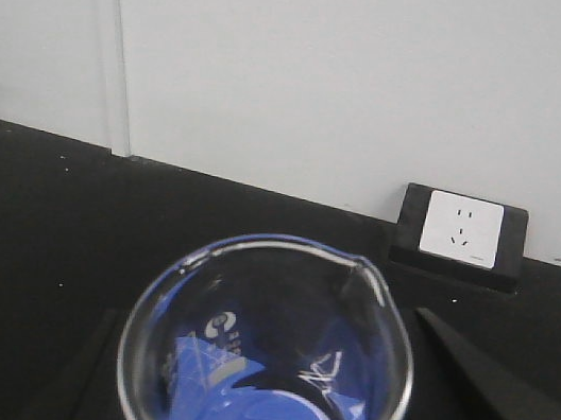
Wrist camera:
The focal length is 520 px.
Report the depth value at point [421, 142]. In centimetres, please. Point [421, 142] sits about 66.1 centimetres away.
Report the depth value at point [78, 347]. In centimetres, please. Point [78, 347] sits about 49.5 centimetres away.
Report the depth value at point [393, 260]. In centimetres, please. Point [393, 260] sits about 65.2 centimetres away.
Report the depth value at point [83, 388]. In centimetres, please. Point [83, 388] sits about 8.7 centimetres away.
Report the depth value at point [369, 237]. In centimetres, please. Point [369, 237] sits about 69.5 centimetres away.
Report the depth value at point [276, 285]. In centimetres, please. Point [276, 285] sits about 11.9 centimetres away.
